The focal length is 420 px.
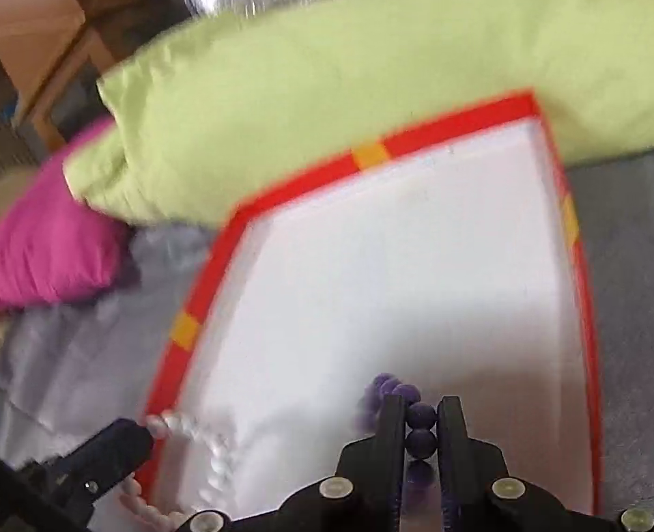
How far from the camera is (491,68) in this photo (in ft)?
0.79

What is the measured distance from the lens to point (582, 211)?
0.698ft

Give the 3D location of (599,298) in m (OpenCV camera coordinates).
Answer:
(0.129, 0.014, 0.169)

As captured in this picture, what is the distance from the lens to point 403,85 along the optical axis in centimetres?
26.8

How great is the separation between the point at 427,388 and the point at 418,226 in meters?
0.12

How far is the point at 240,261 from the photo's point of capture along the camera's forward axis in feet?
1.19

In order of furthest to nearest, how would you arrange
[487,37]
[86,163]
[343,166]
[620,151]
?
[86,163] → [343,166] → [487,37] → [620,151]

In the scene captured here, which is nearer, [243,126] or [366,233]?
[366,233]

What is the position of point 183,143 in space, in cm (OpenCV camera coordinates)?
(-13.1, -10.8, 34.9)

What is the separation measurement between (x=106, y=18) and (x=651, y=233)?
1014 millimetres

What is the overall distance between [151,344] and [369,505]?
1.244 feet

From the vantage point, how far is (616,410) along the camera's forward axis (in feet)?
0.43

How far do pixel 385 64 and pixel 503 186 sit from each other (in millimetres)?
118

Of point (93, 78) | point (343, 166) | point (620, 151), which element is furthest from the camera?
point (93, 78)

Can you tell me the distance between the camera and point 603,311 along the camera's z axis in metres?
0.16

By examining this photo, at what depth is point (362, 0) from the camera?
0.963ft

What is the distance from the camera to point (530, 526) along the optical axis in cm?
5.5

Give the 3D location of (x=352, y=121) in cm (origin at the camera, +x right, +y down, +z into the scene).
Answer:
(1.5, -10.5, 29.2)

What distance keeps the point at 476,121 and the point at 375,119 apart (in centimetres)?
7.1

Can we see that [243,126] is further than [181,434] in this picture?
Yes

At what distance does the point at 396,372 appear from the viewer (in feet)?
0.67

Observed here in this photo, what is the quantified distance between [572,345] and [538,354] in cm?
1.6

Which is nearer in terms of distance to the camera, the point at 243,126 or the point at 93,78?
the point at 243,126
